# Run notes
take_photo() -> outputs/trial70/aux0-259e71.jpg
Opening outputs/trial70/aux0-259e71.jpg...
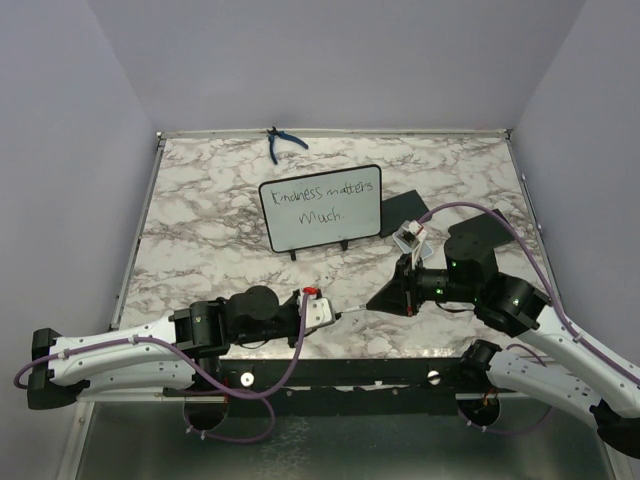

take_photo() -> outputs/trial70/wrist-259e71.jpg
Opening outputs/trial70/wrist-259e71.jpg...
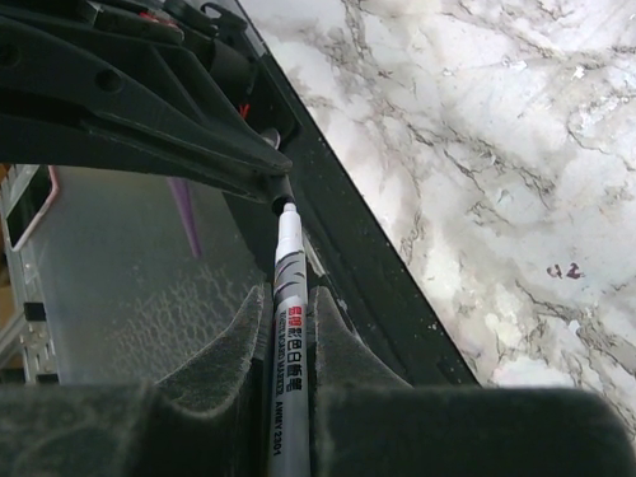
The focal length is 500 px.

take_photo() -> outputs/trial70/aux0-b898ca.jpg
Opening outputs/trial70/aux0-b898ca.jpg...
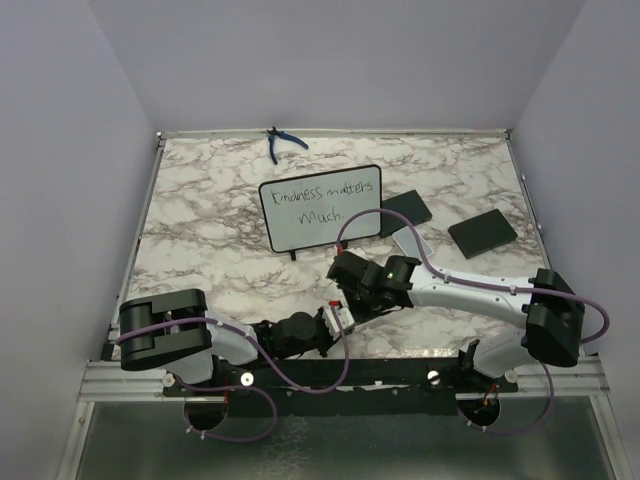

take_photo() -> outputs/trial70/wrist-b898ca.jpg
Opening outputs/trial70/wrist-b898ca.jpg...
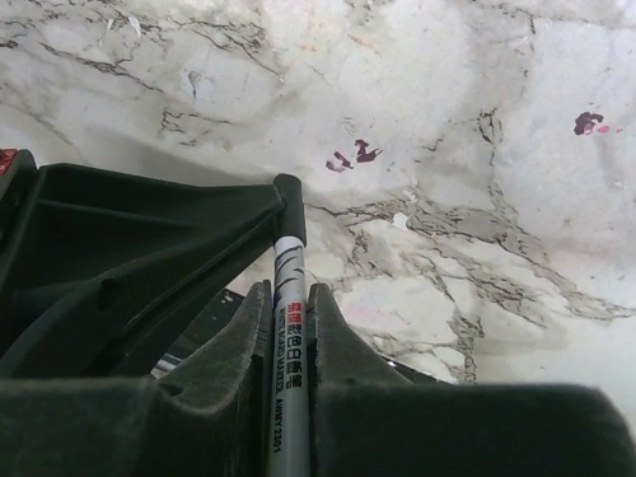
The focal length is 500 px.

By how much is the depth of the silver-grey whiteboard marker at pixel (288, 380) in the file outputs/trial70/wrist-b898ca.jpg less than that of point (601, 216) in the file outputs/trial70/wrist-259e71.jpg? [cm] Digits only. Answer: 20.5
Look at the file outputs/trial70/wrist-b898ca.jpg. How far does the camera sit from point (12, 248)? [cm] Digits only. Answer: 12.3
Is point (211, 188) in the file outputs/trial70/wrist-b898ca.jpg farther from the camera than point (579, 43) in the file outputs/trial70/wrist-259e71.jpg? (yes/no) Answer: No
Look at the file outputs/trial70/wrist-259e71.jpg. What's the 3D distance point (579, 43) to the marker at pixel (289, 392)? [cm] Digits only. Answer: 33.4
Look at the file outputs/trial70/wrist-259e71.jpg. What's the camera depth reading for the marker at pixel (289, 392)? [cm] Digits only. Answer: 9.6
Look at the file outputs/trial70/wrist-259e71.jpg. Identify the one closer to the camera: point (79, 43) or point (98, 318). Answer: point (79, 43)
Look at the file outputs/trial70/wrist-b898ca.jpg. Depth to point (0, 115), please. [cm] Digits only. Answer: 20.4
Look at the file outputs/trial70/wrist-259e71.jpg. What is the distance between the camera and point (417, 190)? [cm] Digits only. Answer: 38.7
